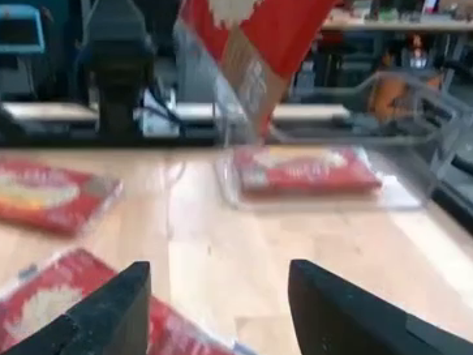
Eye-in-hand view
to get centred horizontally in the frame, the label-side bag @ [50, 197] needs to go right.
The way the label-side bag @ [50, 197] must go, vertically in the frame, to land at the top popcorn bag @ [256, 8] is up.
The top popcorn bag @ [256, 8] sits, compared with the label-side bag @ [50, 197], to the right in the photo.
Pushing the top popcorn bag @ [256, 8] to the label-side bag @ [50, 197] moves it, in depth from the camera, farther
